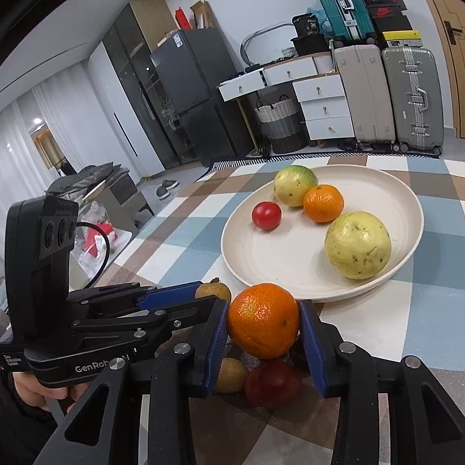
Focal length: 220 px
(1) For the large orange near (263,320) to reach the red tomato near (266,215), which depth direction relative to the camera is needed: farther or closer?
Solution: farther
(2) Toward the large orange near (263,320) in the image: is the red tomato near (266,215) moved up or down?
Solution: down
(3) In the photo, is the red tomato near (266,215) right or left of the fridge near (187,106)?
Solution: right
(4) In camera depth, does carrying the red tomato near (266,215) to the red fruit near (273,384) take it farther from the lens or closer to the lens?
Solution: closer
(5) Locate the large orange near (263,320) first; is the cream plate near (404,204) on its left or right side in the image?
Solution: right
